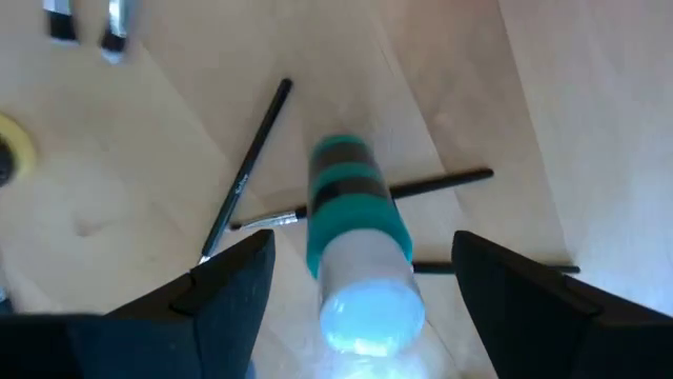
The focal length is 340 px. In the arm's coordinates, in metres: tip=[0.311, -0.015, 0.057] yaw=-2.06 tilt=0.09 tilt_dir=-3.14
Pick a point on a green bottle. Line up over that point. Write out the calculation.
Green bottle: at (352, 237)
Where the gripper would land: (367, 244)
Offset right in the image ≈ -0.007 m
Offset up in the image ≈ 0.010 m
Image right, in the arm's axes = (cos(yaw), sin(yaw)) = (cos(-2.06), sin(-2.06)) = (-0.470, -0.883)
Image up, in the arm's axes = (-sin(yaw), cos(yaw)) = (0.883, -0.470)
Move = offset right · image right + offset up · image up = -0.007 · (-0.470, -0.883) + 0.010 · (0.883, -0.470) = (0.012, 0.001) m
Target = tip + move = (0.311, -0.015) + (0.012, 0.001) = (0.323, -0.014) m
Distance to move = √(0.012² + 0.001²) = 0.012 m
Lined up already (within 0.02 m)? 0.012 < 0.02, so yes
